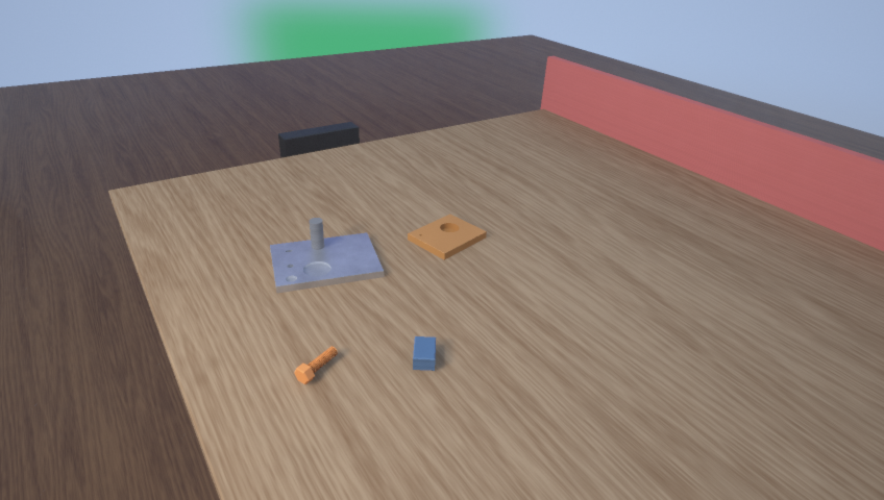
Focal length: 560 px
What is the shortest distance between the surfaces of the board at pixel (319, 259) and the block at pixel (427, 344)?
About 151mm.
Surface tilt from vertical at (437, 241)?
About 90 degrees.
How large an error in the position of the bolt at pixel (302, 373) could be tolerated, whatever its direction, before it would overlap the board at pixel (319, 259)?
About 136mm.
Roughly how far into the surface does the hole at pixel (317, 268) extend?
About 4mm.
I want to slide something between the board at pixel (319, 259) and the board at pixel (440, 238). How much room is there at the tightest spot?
About 59mm.
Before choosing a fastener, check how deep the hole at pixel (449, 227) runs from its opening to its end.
About 10mm.
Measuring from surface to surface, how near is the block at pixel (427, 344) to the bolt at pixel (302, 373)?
About 85mm.
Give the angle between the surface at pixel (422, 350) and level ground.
About 0 degrees.
